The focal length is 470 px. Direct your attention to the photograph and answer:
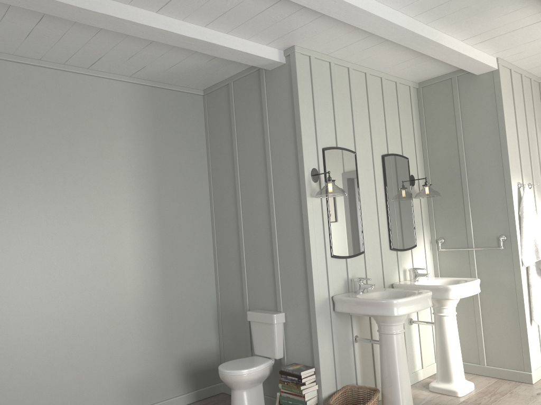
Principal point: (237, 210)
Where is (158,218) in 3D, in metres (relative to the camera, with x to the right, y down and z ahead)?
(-0.67, 0.07, 3.95)

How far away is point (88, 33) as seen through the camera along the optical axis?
3056 mm

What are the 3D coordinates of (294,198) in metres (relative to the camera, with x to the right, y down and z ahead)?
(0.42, -0.09, 3.52)

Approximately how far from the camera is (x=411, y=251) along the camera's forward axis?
427cm

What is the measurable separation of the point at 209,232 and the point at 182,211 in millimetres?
340

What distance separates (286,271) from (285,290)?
0.15 metres

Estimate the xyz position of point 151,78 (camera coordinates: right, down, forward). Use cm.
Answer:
(-73, -112, 396)

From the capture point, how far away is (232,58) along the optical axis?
3.39 metres

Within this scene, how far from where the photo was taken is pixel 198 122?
4.32m

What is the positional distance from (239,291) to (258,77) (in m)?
1.80

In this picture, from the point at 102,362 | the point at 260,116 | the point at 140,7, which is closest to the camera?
the point at 140,7

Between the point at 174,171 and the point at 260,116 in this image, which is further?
the point at 174,171

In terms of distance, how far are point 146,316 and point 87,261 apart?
0.67 meters

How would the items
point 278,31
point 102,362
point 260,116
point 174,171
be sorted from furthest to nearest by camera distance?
point 174,171
point 260,116
point 102,362
point 278,31

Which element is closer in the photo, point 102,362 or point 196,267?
point 102,362

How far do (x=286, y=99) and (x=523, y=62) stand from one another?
235cm

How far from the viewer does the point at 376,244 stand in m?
3.94

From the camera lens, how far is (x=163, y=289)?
392 centimetres

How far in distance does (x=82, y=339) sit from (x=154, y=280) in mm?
727

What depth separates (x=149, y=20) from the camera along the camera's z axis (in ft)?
9.23

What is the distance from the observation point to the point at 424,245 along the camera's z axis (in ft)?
14.5

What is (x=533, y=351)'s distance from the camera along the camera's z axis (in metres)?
3.97
